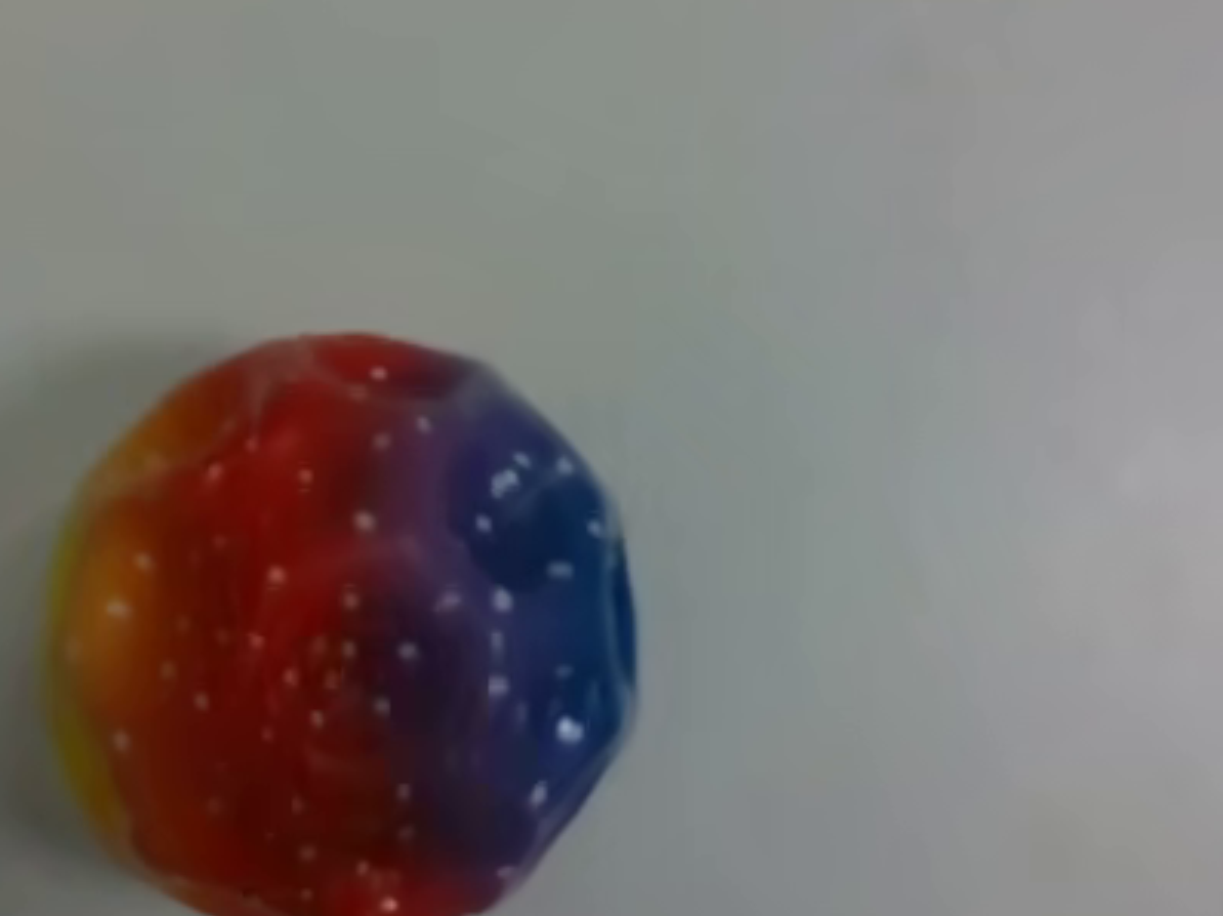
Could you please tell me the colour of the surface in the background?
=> Light grey
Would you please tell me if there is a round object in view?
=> Yes, there is.
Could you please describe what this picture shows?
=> A shiny, dimpled ball in red, orange, yellow, purple and blue with small pale specks rests on a plain grey surface, partly cut off at the bottom of the picture.
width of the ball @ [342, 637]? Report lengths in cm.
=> 5.8 cm
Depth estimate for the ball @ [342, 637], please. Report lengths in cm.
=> 16.2 cm
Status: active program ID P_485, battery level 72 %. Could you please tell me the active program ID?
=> The active program ID is P_485.
